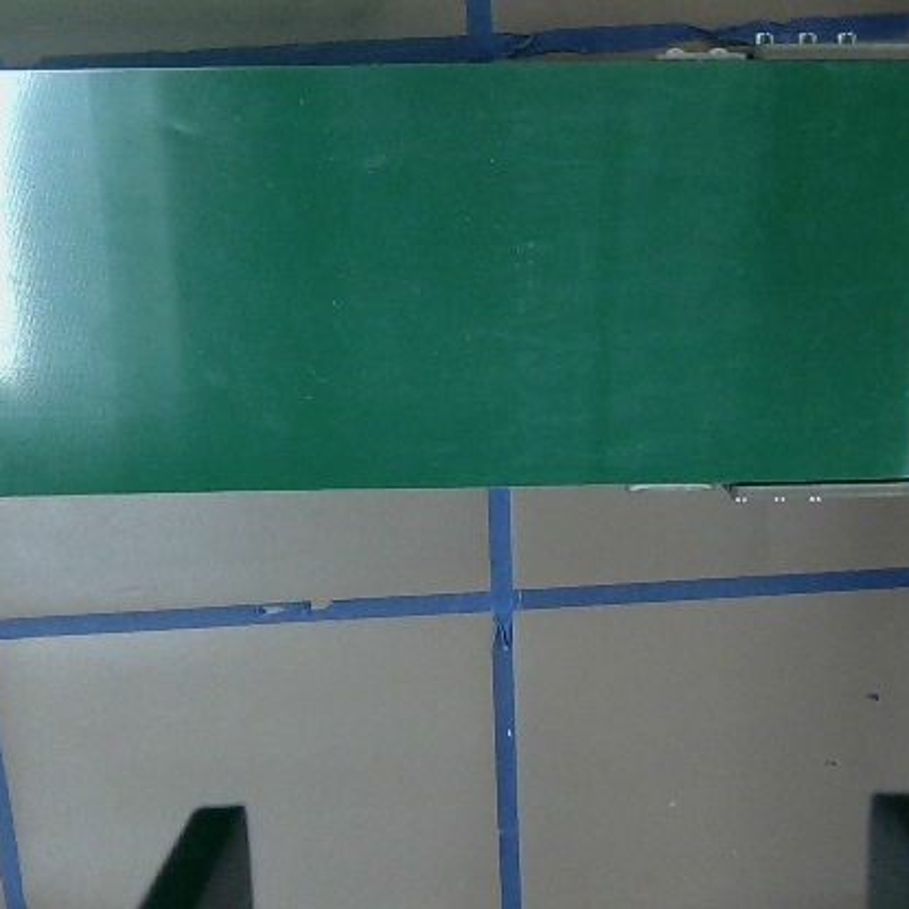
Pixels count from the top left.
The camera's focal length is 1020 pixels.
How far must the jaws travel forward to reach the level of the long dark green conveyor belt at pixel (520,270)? 8.4 inches
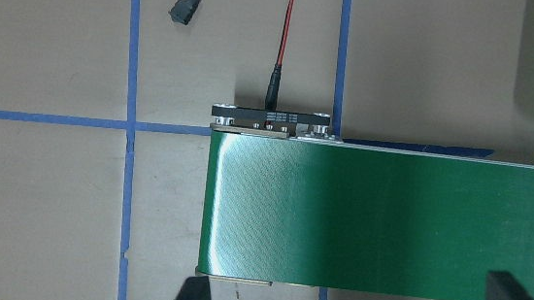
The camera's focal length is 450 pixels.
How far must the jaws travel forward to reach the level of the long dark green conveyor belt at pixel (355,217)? 11.5 inches
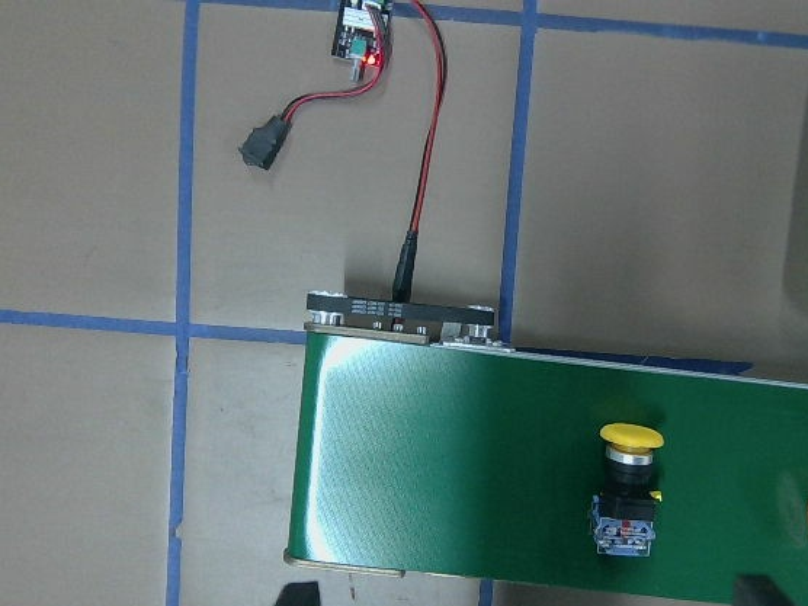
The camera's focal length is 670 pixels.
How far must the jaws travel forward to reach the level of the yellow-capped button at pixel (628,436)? 10.4 inches
